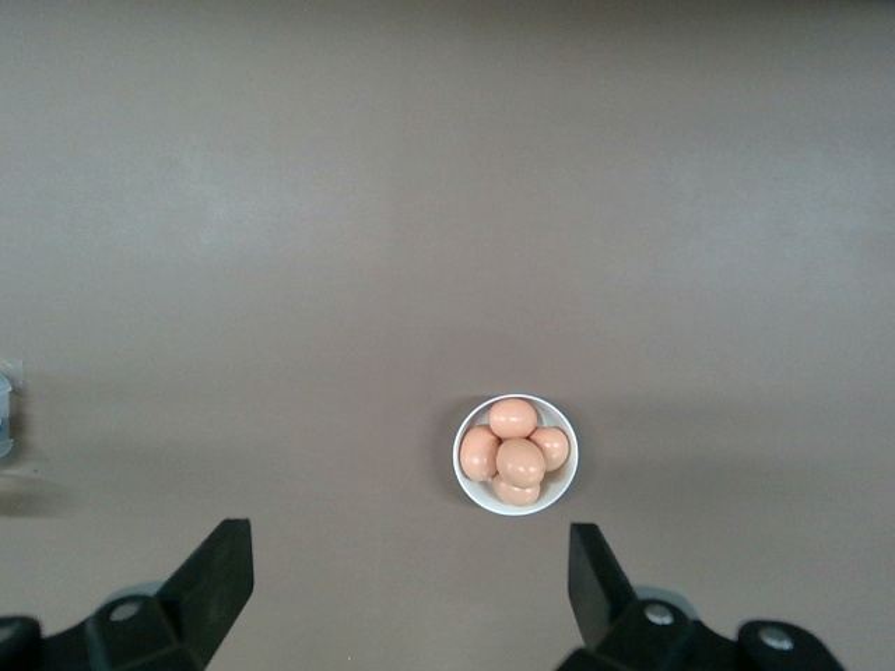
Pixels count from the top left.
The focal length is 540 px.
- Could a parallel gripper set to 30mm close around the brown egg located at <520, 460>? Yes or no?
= No.
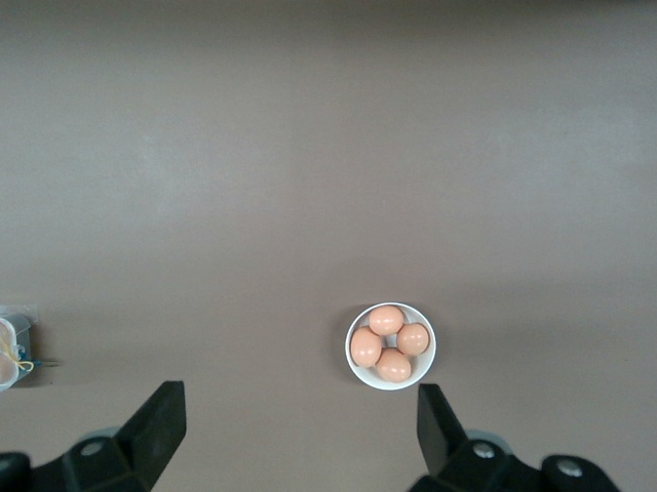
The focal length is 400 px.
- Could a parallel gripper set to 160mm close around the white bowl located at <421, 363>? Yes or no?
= Yes.
